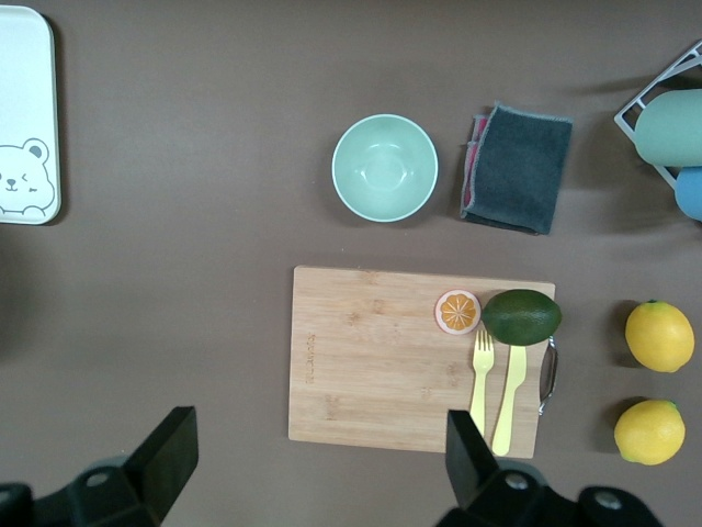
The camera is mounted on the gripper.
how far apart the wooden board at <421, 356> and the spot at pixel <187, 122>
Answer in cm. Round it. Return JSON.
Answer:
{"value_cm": 42}
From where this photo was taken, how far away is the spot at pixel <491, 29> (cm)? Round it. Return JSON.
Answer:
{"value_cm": 50}
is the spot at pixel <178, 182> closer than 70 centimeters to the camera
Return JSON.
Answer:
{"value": true}
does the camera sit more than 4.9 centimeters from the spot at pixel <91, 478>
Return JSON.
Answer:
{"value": true}
